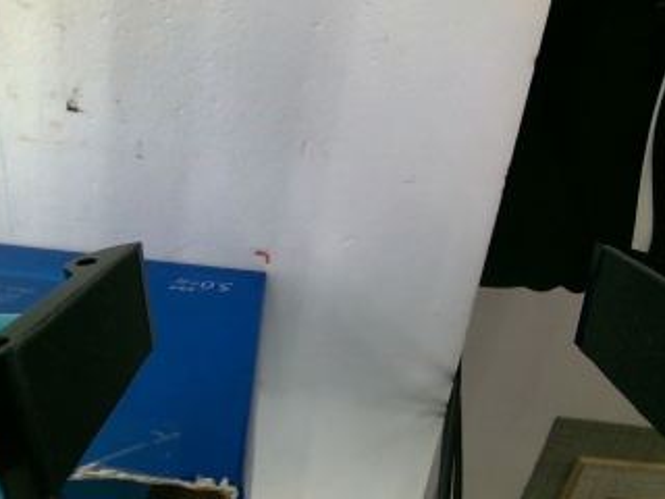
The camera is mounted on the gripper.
Depth of the spot at (71, 200) from the viewer (cm)? Digits only. 26.5
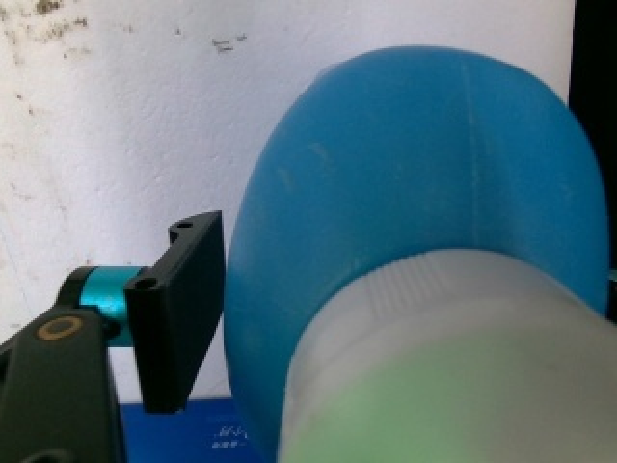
Depth of the spot at (45, 247) from the viewer (cm)? Digits only. 23.2
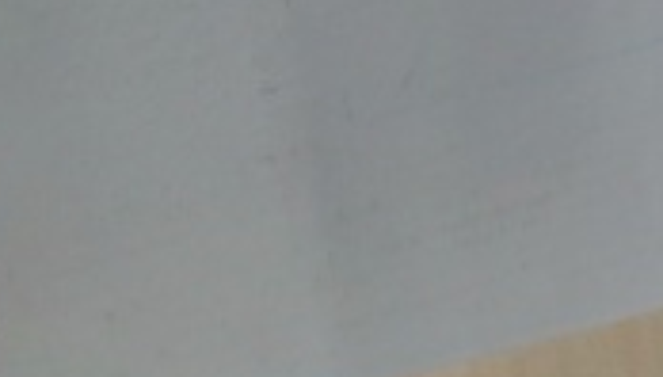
Depth of the spot at (558, 203) from the viewer (cm)? Digits only. 34.9
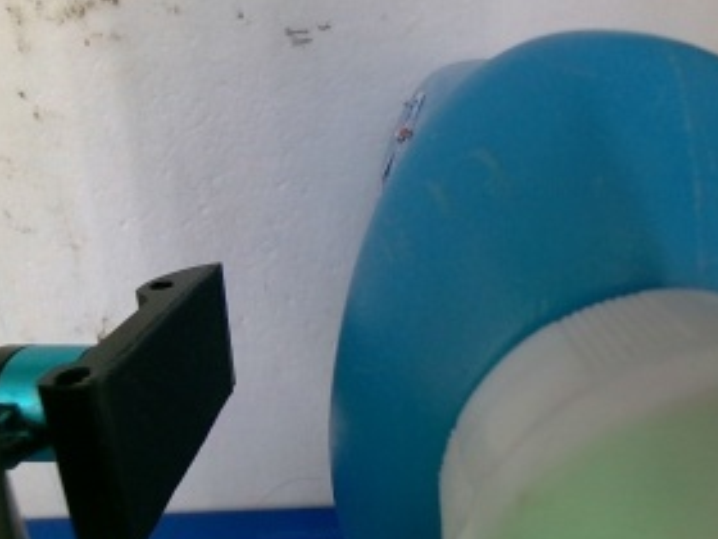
Depth of the spot at (8, 324) from the viewer (cm)? Digits only. 24.3
